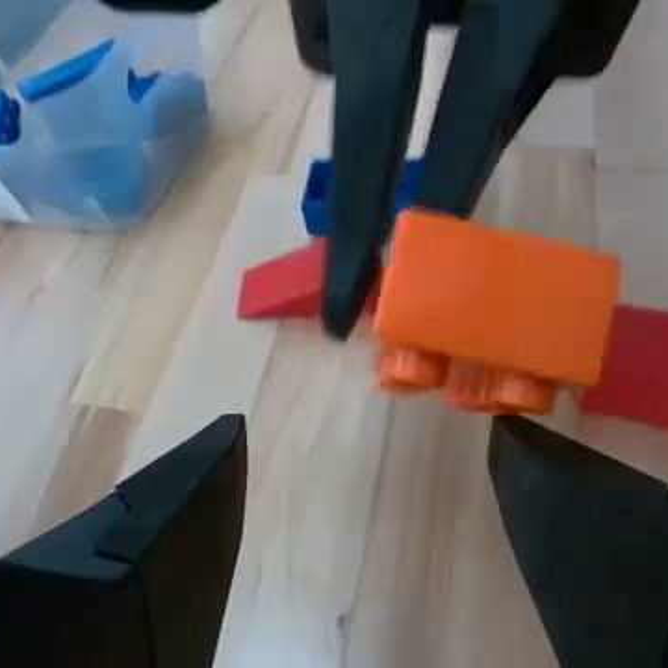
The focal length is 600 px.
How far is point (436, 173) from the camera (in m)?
0.097
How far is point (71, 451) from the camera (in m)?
0.242
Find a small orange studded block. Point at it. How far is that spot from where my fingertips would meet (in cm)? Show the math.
Where the fingertips would meet: at (367, 445), depth: about 11.0 cm
Small orange studded block: at (498, 297), depth: about 8.4 cm
Ahead = object depth - fingertip depth = 8.4 - 11.0 = -2.6 cm
Right of the fingertips: about 1.6 cm
Down from the fingertips: about -2.5 cm
Total distance = sqrt(ahead^2 + right^2 + down^2) = sqrt((-2.6)^2 + 1.6^2 + (-2.5)^2) = 3.9 cm
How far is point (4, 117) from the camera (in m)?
0.332
